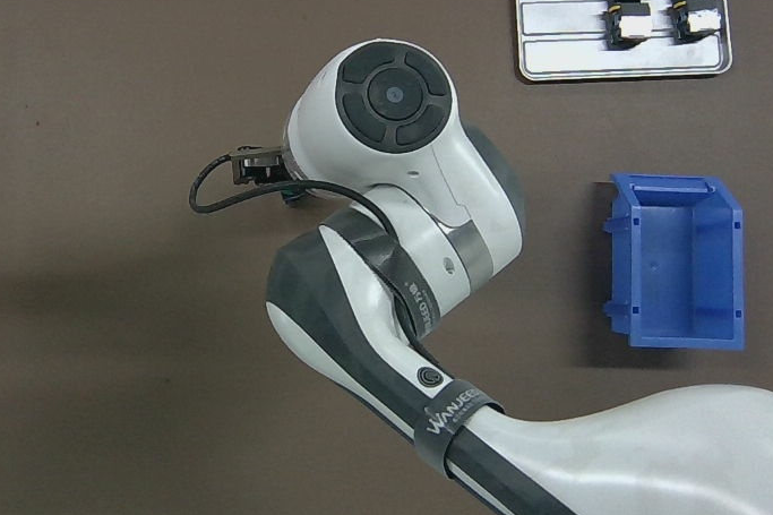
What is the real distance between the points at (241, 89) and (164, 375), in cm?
32.4
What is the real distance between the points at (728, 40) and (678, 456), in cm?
66.6
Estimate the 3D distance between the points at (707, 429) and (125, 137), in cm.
65.3
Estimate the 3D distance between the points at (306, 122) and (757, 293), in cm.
61.9
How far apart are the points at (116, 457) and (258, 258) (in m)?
0.262
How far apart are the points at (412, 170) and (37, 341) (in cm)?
54.7
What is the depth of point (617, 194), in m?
0.826
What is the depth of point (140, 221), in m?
0.851
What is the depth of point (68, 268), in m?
0.846
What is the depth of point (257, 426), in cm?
83.5
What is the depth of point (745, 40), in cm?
87.6
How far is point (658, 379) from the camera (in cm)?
84.0
